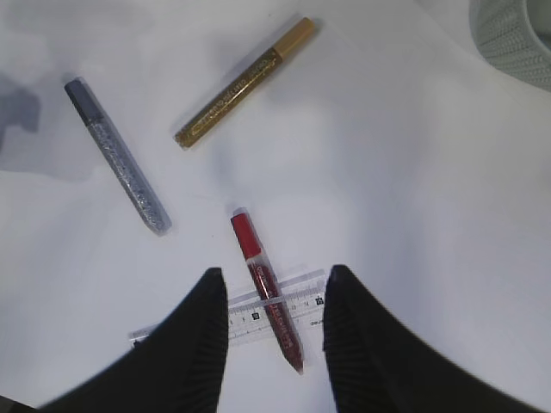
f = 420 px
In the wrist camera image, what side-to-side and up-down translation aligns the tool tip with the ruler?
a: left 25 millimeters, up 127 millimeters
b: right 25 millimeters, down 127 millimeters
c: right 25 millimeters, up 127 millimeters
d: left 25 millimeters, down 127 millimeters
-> b
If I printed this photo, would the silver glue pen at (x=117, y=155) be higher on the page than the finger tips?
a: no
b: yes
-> b
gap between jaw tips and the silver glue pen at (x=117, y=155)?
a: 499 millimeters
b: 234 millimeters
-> b
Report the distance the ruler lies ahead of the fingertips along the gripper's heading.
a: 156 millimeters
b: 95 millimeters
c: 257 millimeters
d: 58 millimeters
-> a
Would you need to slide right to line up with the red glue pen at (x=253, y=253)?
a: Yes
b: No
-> b
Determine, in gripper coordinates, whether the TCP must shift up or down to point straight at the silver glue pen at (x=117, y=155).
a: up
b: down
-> b
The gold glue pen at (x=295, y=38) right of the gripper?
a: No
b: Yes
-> b
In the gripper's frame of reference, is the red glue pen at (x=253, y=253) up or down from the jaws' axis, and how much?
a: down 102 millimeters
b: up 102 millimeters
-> a
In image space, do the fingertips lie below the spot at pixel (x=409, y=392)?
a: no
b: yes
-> a
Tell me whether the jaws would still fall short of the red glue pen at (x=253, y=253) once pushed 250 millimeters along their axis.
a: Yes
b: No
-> b
